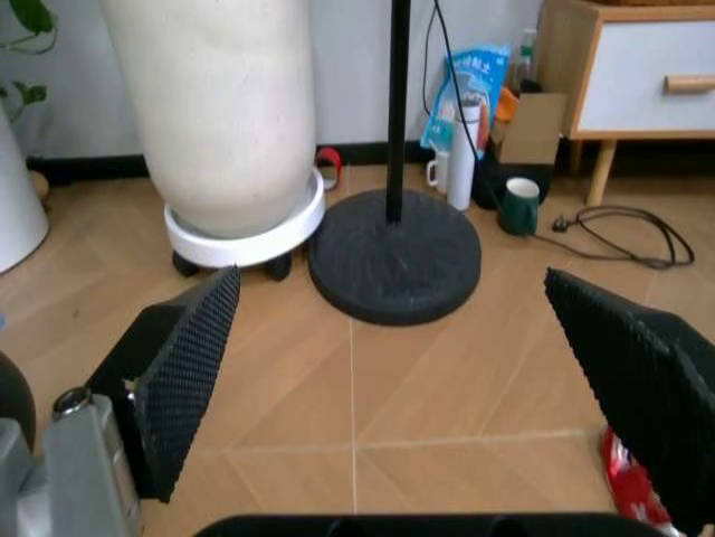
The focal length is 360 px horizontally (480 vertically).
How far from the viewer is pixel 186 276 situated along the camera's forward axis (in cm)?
88.7

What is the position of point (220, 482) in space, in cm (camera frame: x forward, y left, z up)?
(55.2, 20.4, -24.3)

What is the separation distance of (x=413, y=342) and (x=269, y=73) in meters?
0.474

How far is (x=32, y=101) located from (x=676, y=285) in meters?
1.732

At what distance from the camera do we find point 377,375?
2.214ft

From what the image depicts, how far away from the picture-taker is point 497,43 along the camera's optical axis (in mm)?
1119

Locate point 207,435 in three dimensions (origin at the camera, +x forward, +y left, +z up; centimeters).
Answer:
(60.4, 24.6, -20.7)

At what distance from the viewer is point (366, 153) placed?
4.088 ft

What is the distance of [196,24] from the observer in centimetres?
59.1

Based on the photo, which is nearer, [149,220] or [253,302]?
[253,302]

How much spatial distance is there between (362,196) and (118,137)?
860 mm

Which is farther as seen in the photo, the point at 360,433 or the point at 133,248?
the point at 133,248

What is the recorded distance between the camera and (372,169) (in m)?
1.236

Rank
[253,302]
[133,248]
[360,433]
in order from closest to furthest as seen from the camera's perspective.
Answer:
[360,433] < [253,302] < [133,248]

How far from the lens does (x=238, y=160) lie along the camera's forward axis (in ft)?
2.301

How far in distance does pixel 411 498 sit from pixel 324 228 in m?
0.522

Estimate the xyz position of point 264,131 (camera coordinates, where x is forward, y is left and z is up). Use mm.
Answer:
(701, 174, 202)

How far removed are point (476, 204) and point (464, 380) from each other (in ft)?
1.696

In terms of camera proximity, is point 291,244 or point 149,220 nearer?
point 291,244

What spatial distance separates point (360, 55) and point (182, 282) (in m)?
0.724

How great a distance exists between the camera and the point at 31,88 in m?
1.047

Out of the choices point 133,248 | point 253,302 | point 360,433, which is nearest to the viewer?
point 360,433

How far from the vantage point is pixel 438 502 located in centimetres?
52.8
